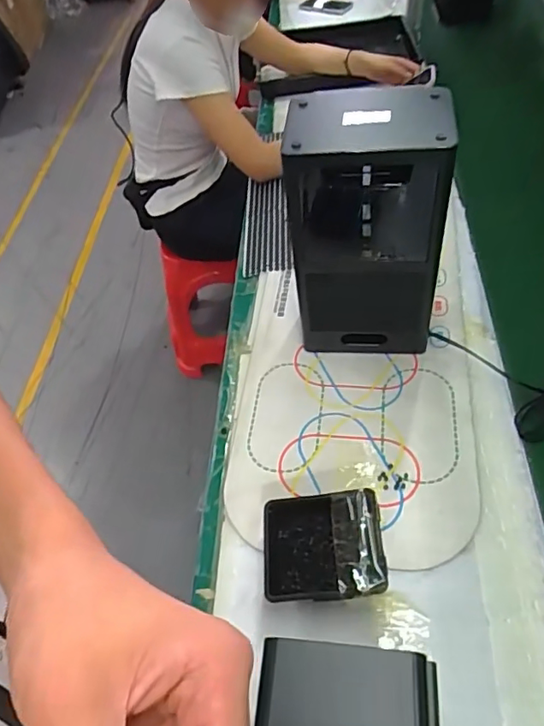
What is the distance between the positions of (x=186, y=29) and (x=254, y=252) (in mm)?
466

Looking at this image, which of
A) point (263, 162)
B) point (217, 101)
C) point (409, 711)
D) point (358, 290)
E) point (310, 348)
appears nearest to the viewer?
point (409, 711)

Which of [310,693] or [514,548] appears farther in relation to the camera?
[514,548]

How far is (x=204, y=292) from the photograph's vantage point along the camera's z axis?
198.3cm

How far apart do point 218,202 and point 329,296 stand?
0.648 metres

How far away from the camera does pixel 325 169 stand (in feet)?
2.080

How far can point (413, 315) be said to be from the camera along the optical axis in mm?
787

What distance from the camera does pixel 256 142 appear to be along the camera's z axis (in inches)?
47.74

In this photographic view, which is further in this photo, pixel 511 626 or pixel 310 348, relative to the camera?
pixel 310 348

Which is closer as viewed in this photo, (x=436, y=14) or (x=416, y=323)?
(x=416, y=323)

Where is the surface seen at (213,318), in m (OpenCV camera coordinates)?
(-0.210, -0.161, 1.961)

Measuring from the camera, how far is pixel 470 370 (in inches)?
32.44

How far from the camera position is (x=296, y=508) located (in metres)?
0.683

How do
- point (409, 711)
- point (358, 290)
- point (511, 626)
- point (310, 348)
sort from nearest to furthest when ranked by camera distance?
point (409, 711) → point (511, 626) → point (358, 290) → point (310, 348)

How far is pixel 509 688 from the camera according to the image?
0.577m

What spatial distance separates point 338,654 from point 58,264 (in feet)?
6.696

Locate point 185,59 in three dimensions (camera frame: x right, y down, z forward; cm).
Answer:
(-17.3, -60.5, 109.3)

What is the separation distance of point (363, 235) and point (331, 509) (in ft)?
1.239

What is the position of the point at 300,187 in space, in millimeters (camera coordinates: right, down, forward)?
(35, -218, 678)

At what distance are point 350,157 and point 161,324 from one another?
5.000ft

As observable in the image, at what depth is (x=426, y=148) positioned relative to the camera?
0.597m

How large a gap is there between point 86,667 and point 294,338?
76.3 cm

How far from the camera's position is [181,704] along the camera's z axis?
0.553 ft
